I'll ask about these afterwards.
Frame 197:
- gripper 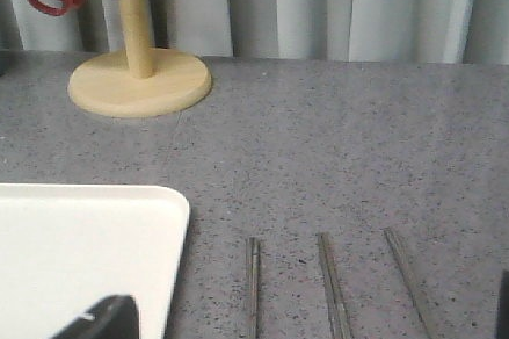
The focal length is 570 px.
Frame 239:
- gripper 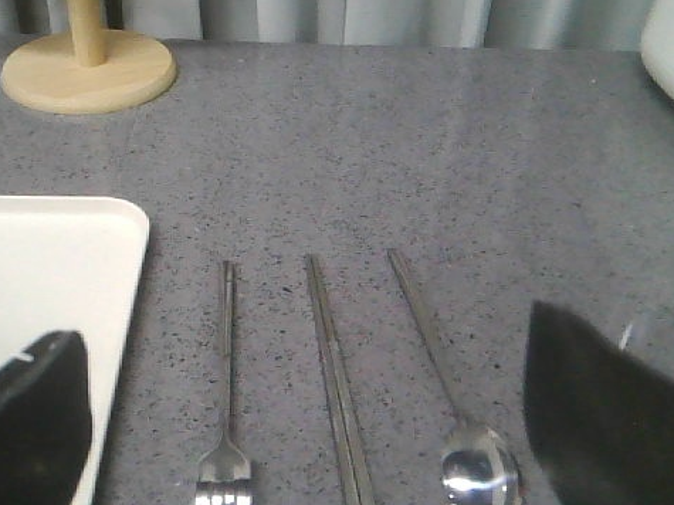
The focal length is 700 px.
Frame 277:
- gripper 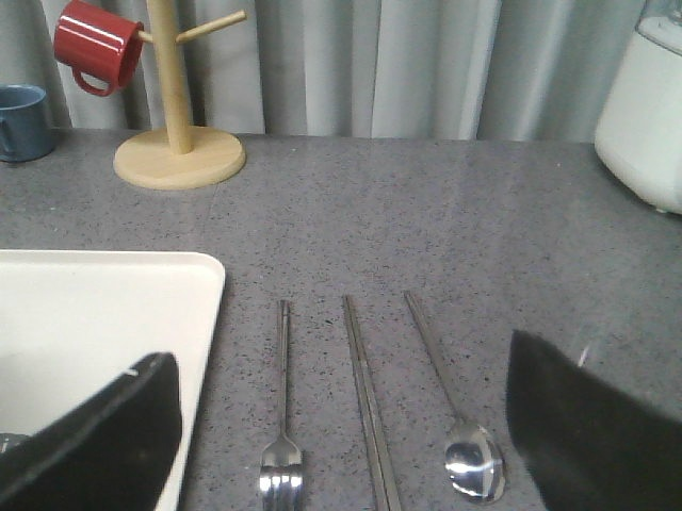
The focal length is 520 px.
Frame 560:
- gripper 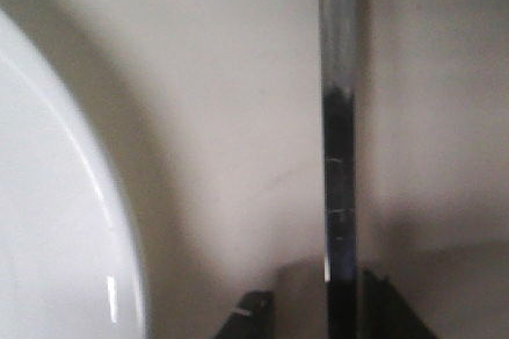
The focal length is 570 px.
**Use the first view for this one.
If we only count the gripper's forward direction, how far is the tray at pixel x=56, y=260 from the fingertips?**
Approximately 0.258 m

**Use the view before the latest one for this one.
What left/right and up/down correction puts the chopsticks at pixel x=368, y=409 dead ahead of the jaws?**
0.016 m right; 0.156 m down

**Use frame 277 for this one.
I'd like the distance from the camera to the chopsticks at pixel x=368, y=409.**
Approximately 0.350 m

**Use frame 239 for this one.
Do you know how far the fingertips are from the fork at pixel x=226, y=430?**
Approximately 0.234 m

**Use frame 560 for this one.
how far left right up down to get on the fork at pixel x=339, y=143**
0.003 m right; 0.034 m up

